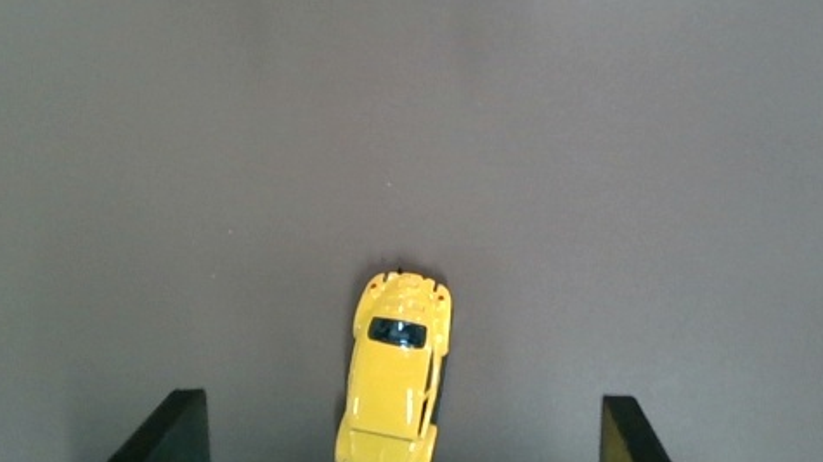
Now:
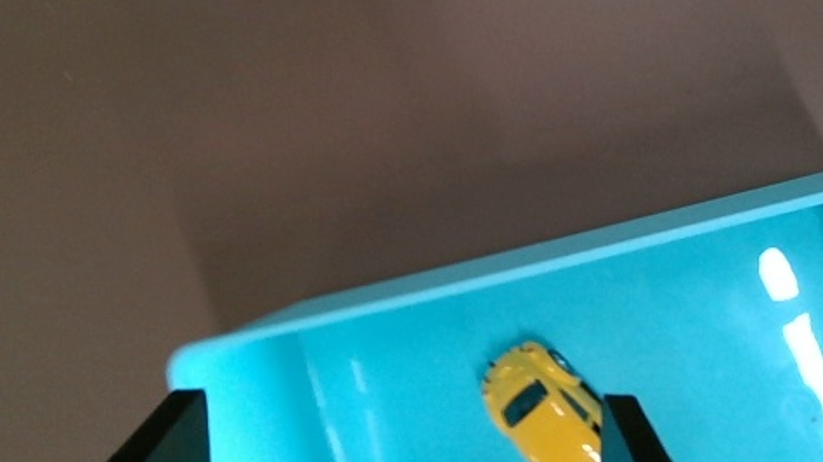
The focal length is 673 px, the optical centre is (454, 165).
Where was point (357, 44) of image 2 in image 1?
[318, 327]
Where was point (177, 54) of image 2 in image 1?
[122, 254]
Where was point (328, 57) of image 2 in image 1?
[283, 327]
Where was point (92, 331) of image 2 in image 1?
out of view
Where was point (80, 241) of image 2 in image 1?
out of view
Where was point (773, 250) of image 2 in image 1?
out of view
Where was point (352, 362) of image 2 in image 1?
out of view
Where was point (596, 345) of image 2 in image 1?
out of view
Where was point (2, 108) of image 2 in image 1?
out of view
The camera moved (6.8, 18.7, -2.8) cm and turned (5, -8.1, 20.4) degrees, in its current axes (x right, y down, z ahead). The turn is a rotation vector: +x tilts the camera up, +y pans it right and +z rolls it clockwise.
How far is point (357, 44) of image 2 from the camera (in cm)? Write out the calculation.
In image 1: (318, 327)
Lens distortion: small
Corrected for the turn = (318, 327) rotated by (-5, 8.1, -20.4) degrees = (487, 409)
Parallax in y = 409 − 44 = 365 px
Pixels from centre = 409 − 165 = 244 px
Depth = (focal length × move down − pixels from centre × move ahead) / parallax = (673 × 18.7 − 244 × (-2.8)) / 365 = (12585.1 − (-683.2)) / 365 = 13268.3 / 365 = 36.4 cm
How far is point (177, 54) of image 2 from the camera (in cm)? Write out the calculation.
In image 1: (122, 254)
Lens distortion: small
Corrected for the turn = (122, 254) rotated by (-5, 8.1, -20.4) degrees = (285, 398)
Parallax in y = 398 − 54 = 344 px
Pixels from centre = 398 − 165 = 233 px
Depth = (focal length × move down − pixels from centre × move ahead) / parallax = (673 × 18.7 − 233 × (-2.8)) / 344 = (12585.1 − (-652.4)) / 344 = 13237.5 / 344 = 38.5 cm
